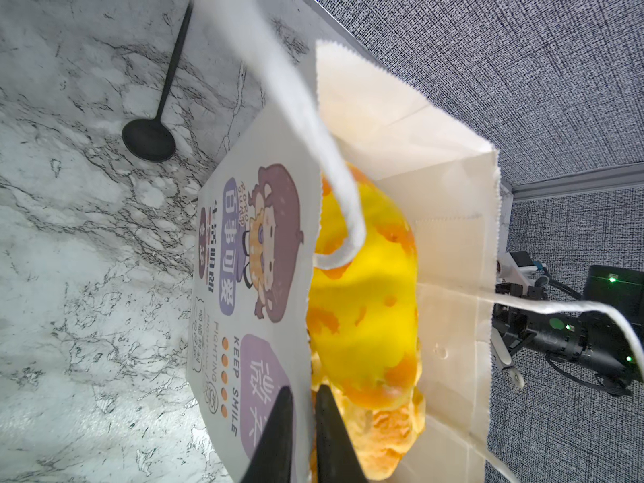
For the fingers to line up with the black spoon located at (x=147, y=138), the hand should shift 157 mm left.
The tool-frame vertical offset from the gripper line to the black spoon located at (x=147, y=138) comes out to 57 mm up.
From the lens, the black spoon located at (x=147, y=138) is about 284 mm away.
